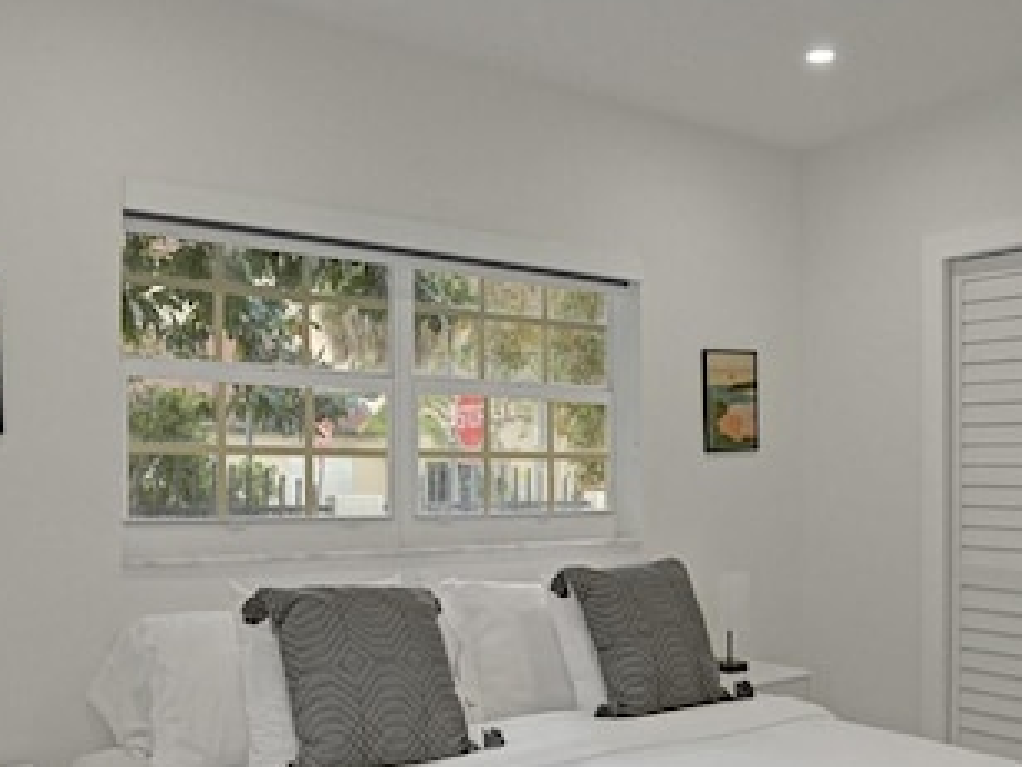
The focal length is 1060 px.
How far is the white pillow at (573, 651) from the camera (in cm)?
313.3
